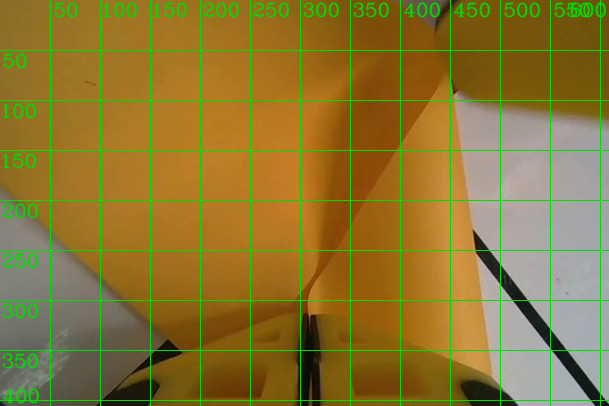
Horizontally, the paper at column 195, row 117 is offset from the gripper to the left.
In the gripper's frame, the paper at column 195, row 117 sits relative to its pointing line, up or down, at four centimetres up.
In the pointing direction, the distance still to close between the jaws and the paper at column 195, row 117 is two centimetres.
